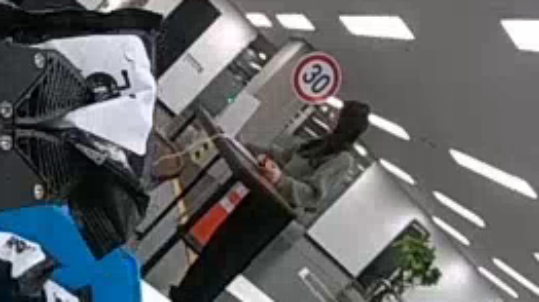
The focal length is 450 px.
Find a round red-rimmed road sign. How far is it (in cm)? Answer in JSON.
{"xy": [315, 72], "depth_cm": 406.1}
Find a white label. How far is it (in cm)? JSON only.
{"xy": [19, 251], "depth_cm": 46.8}
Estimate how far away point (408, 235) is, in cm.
756.6
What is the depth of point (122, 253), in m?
0.623
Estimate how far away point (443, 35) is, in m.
3.580
